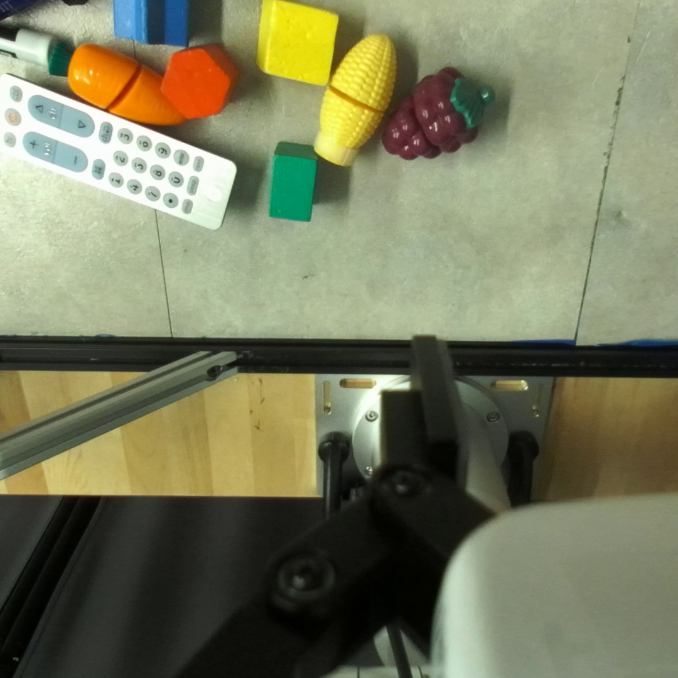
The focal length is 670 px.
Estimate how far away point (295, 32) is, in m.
0.383
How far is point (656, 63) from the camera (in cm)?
41.7
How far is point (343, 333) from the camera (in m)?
0.509
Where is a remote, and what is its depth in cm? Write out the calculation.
Position in the image: (54, 132)
Opposite edges: (97, 186), (123, 119)
Span in the image = sqrt((123 - 97)^2 + (186 - 119)^2) = 72 px
Real span ≈ 4.6 cm
Depth = focal length * real span / span in the image = 670 * 4.6 / 72 = 42.8 cm
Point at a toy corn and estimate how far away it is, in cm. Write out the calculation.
Position in the image: (356, 102)
Opposite edges: (326, 158), (387, 37)
Span in the image = sqrt((387 - 326)^2 + (158 - 37)^2) = 136 px
Real span ≈ 7.8 cm
Depth = focal length * real span / span in the image = 670 * 7.8 / 136 = 38.4 cm
